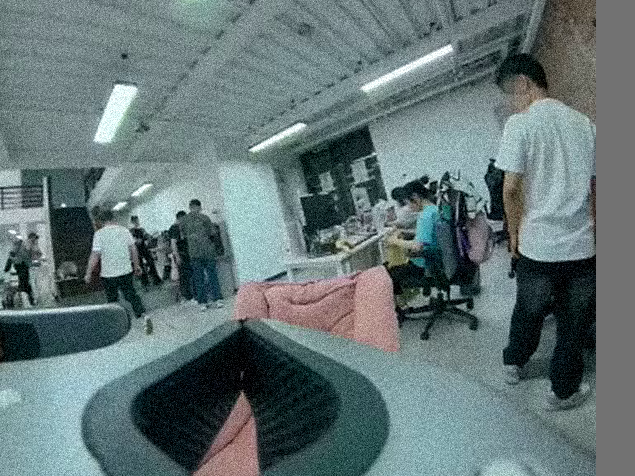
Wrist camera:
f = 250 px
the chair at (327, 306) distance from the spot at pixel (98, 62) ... 9.1 feet
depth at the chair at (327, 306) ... 3.3 feet
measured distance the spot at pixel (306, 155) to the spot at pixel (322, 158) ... 1.3 feet
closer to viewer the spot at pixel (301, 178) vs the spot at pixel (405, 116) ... the spot at pixel (405, 116)
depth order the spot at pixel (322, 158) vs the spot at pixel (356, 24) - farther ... the spot at pixel (322, 158)
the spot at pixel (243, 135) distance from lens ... 14.2 feet
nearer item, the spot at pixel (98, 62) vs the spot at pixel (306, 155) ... the spot at pixel (98, 62)
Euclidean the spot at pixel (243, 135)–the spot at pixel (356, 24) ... 9.2 feet
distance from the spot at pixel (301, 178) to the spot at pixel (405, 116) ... 8.1 feet
